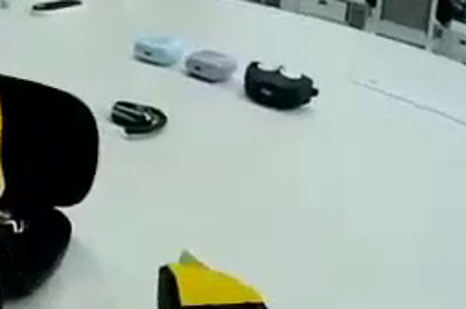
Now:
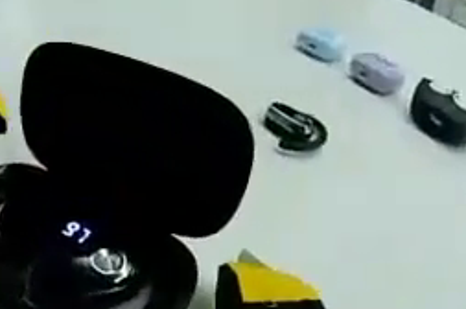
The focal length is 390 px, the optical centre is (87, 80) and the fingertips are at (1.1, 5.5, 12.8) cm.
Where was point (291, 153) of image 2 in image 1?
[136, 136]
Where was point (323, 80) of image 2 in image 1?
[161, 79]
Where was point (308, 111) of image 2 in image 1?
[147, 103]
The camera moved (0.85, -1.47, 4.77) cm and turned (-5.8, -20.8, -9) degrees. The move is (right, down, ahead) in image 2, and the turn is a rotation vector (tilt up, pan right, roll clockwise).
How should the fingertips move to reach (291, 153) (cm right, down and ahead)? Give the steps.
Match in image 1: (136, 136)
Lens distortion: too large to triangulate
Estimated depth ~ 19.3 cm
Right of the camera ~ 11.4 cm
Down from the camera ~ 4.1 cm
From the fingertips = (right, down, depth) - fingertips = (11.4, 4.1, 19.3) - (1.1, 5.5, 12.8) = (10.3, -1.4, 6.5) cm
Would closing now pinch that exact spot? no
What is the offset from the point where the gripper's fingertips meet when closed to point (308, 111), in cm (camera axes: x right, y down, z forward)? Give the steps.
Match in image 1: (147, 103)
Lens distortion: too large to triangulate
Estimated depth ~ 23.5 cm
Right of the camera ~ 15.1 cm
Down from the camera ~ 2.1 cm
From the fingertips = (right, down, depth) - fingertips = (15.1, 2.1, 23.5) - (1.1, 5.5, 12.8) = (14.0, -3.4, 10.7) cm
Would closing now pinch that exact spot? no
